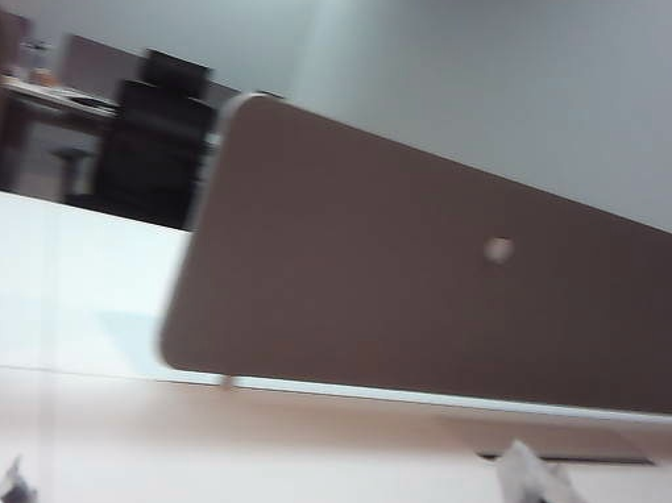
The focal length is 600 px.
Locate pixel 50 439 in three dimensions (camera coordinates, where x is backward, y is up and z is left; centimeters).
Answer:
(-53.1, -16.9, 25.6)

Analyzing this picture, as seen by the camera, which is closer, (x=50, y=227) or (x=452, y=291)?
(x=452, y=291)

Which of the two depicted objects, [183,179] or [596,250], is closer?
[596,250]

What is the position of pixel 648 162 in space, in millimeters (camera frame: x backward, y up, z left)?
(-1825, 265, -936)

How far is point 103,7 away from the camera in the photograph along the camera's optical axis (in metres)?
3.779

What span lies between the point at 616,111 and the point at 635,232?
4.012 ft

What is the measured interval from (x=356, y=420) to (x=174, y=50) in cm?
376.5

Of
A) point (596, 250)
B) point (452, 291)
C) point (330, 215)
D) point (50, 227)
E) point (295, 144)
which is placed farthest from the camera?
point (50, 227)

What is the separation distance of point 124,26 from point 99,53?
0.765ft

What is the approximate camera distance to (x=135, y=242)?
3.827 ft

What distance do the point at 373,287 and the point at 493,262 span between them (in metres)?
0.183

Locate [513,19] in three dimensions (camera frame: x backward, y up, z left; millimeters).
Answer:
(-2534, 963, -733)

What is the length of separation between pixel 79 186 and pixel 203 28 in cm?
161.1

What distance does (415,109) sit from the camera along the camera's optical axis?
303.9cm

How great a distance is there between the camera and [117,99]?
9.219 ft

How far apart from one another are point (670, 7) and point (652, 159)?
19.02 inches

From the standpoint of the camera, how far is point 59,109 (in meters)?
3.406

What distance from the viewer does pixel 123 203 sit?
112.69 inches

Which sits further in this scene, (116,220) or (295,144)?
(116,220)

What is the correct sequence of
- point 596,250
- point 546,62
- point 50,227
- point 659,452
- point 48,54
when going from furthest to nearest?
point 48,54 > point 546,62 > point 50,227 > point 659,452 > point 596,250

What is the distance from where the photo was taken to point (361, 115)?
3.533 meters

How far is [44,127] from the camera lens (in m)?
3.439

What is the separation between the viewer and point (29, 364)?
2.092 ft
